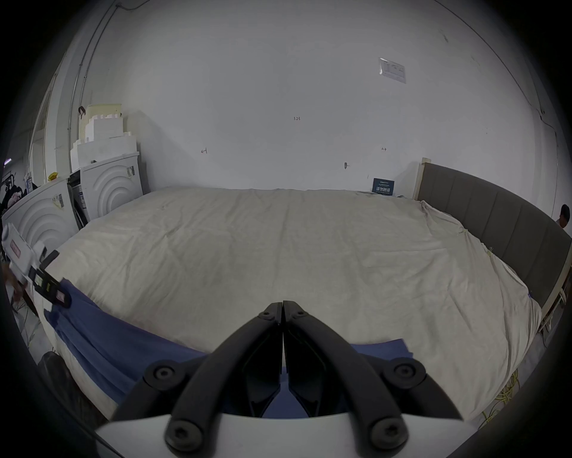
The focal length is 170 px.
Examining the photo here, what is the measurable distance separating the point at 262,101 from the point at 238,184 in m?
0.595

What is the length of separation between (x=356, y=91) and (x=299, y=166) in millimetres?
662

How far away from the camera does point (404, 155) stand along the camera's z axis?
96.1cm

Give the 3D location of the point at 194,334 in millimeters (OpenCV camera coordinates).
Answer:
(-152, 174, 221)

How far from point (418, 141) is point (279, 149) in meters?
1.037

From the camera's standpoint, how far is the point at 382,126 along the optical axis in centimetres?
89.2

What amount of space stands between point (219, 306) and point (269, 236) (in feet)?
0.861

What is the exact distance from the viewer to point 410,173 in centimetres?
101.7

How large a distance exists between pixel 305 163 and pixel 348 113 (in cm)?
45.1

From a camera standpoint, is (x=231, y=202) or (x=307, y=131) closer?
(x=231, y=202)

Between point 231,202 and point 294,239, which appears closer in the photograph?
point 294,239

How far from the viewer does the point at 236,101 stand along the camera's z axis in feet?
2.875

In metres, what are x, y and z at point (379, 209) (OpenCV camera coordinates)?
(0.455, -0.098, 0.747)

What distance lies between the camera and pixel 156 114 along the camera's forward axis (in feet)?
2.899

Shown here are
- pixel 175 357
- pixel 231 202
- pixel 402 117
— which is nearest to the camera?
pixel 175 357

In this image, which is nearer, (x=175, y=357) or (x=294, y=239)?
(x=175, y=357)

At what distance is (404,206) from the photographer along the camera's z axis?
2.642 feet

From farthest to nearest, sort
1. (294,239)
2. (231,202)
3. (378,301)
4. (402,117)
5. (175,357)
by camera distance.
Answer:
(402,117) > (231,202) > (294,239) > (378,301) > (175,357)

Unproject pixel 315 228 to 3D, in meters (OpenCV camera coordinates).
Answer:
(0.096, -0.002, 0.557)

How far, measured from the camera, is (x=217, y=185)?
45.13 inches

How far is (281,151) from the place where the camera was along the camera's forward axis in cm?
102.6

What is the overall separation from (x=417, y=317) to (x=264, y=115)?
1.199m

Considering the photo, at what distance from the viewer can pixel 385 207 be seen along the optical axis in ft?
2.534
